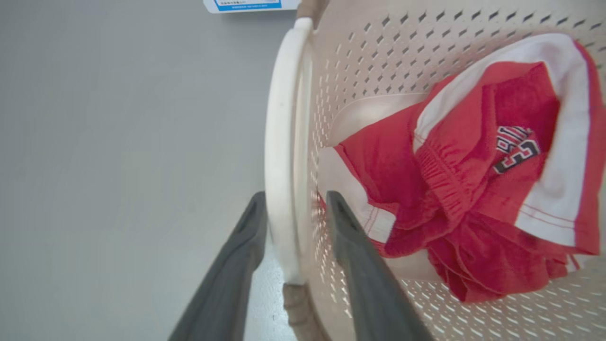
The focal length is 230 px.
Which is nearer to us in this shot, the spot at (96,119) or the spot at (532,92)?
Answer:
Of the two, the spot at (96,119) and the spot at (532,92), the one nearest the camera is the spot at (532,92).
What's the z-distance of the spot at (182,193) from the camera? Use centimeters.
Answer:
Measured from the camera, the spot at (182,193) is 28 cm away.
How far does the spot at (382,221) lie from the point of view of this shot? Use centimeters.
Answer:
The range from the camera to the spot at (382,221) is 17 cm.
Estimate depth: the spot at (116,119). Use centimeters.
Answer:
The spot at (116,119) sits 30 cm from the camera.
